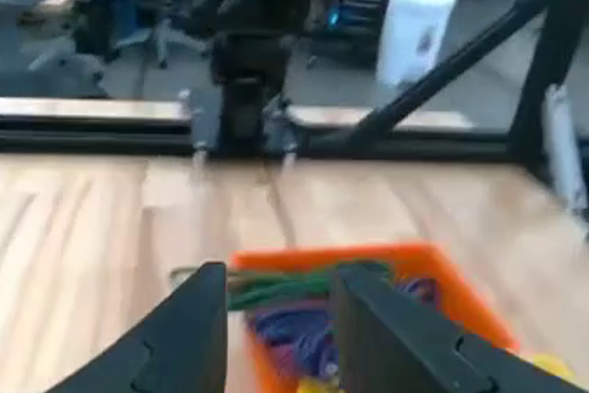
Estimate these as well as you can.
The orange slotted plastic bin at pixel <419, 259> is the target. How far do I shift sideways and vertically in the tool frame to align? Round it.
13cm right, 13cm down
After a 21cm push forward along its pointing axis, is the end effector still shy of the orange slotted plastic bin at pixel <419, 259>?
yes
